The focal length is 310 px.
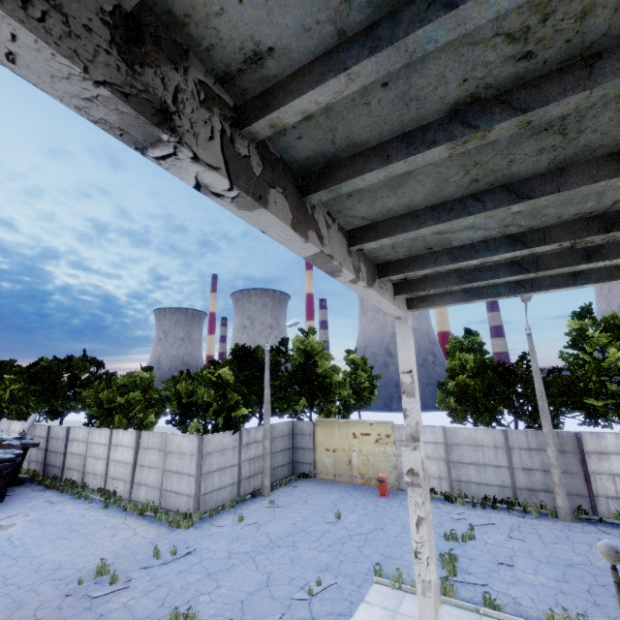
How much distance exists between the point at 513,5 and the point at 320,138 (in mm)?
1644

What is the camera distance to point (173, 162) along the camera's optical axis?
7.25 feet

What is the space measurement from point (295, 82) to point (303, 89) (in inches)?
5.1

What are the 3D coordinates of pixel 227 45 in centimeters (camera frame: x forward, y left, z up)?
(227, 61, 194)

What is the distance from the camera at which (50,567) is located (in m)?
11.2

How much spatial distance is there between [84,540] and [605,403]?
88.3ft

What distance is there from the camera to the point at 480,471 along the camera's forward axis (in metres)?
16.7

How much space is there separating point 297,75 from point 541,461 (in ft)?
65.2

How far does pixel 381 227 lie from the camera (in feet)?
14.1

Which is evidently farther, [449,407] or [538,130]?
[449,407]

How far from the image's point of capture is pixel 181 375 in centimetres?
2377

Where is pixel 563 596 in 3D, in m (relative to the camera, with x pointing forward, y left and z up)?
(9.05, -7.39, -8.35)

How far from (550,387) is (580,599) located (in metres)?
10.7

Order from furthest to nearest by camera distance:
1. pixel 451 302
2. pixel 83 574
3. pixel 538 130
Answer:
1. pixel 83 574
2. pixel 451 302
3. pixel 538 130

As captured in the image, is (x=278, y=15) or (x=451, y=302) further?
(x=451, y=302)

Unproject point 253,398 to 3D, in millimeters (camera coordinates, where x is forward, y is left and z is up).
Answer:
(20641, 3773, -5902)

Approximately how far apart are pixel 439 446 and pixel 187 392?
16120 millimetres

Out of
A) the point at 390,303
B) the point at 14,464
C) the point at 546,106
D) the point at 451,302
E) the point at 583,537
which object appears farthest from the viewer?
the point at 14,464

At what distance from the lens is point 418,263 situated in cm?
520

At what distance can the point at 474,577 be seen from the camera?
392 inches

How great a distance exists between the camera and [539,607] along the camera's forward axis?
860cm

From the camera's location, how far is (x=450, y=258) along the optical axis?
195 inches

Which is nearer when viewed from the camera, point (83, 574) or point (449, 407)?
point (83, 574)
